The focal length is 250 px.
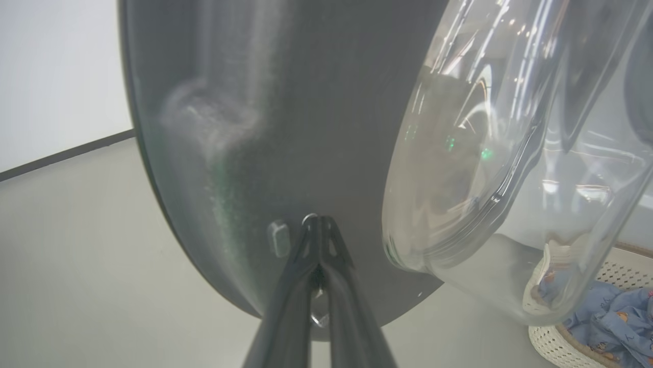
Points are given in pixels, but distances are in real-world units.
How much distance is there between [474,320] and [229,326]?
1.613 feet

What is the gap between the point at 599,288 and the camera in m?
0.428

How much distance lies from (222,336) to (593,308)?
68.6cm

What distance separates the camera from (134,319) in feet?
1.737

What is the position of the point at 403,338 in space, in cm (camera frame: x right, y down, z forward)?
(15.2, 31.3, 48.1)

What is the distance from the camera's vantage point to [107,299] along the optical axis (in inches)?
22.30

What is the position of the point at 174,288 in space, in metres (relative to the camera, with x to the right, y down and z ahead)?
(-0.352, 0.260, 0.577)

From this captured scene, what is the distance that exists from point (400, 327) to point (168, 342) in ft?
1.532

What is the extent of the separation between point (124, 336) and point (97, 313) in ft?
0.355

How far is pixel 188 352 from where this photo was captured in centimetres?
47.8

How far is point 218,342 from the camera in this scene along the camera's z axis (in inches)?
19.24

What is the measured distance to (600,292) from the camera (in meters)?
0.423

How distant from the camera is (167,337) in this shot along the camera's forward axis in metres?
0.498

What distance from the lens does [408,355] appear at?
1.508 ft
